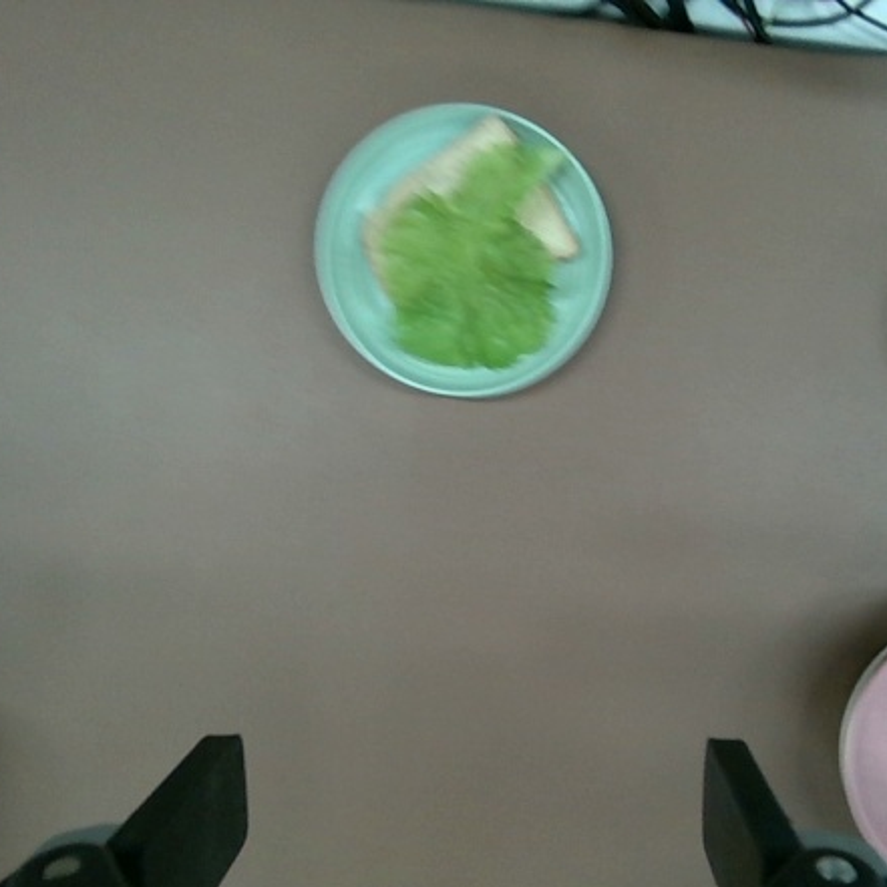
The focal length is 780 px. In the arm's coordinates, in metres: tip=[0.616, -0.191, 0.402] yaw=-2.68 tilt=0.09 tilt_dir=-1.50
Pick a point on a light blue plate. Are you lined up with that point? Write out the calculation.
Light blue plate: at (359, 302)
Going straight down, the gripper lands at: (492, 573)
Error right in the picture ~ -0.088 m
Error up in the picture ~ 0.193 m
Picture right, in the arm's axes = (cos(yaw), sin(yaw)) = (cos(-2.68), sin(-2.68)) = (-0.895, -0.445)
Picture up, in the arm's axes = (-sin(yaw), cos(yaw)) = (0.445, -0.895)
Move = error right * picture right + error up * picture up = -0.088 * (-0.895, -0.445) + 0.193 * (0.445, -0.895) = (0.165, -0.134) m
Goal = tip + move = (0.616, -0.191) + (0.165, -0.134) = (0.781, -0.325) m
Distance to move = sqrt(0.165**2 + (-0.134)**2) = 0.213 m
Lined up (within 0.02 m)? 0.213 >= 0.02, so no
